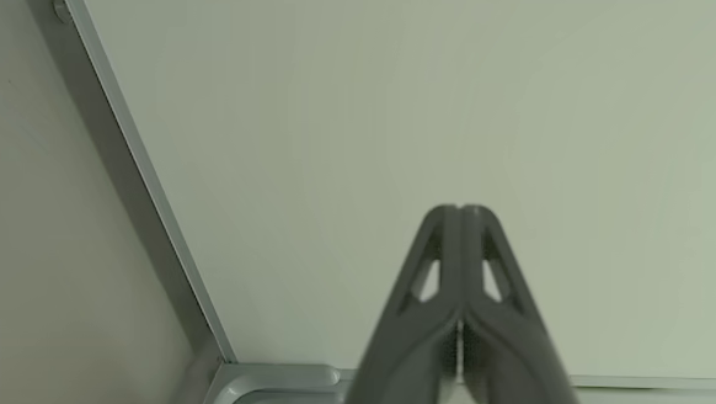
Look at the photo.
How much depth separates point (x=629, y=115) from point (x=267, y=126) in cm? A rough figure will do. 10cm
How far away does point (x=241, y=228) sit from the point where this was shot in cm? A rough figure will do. 77cm
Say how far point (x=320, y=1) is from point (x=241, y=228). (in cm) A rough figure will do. 31cm
